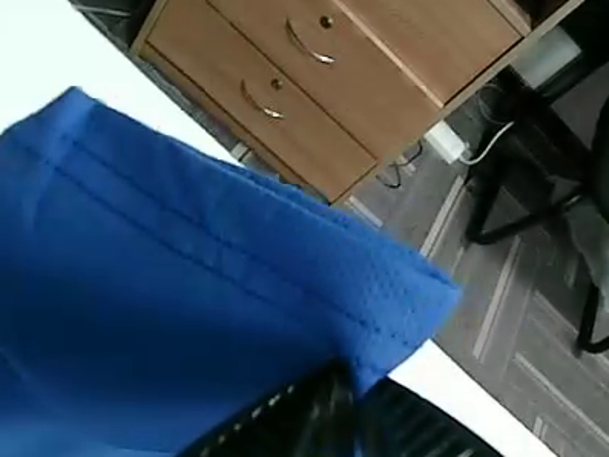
Prompt: Not the pixel distance, the real one: how far is the spot at (243, 89) from the spot at (572, 250)?
A. 1.20 m
B. 5.13 m
C. 2.49 m
D. 10.59 m
Response: A. 1.20 m

Prompt: How long would a straight line from the spot at (267, 161) to the spot at (402, 200) be?
A. 0.42 m
B. 0.81 m
Response: A. 0.42 m

Prompt: Camera-to-spot at (572, 250) range?
A. 5.90 m
B. 4.19 m
C. 2.98 m
D. 2.12 m
Response: D. 2.12 m

Prompt: what depth is the spot at (243, 89) at
A. 1.01 m
B. 0.69 m
C. 2.20 m
D. 1.49 m
Response: D. 1.49 m

Prompt: Find the depth of the spot at (497, 321).
A. 8.58 m
B. 3.91 m
C. 1.79 m
D. 0.81 m
Response: C. 1.79 m

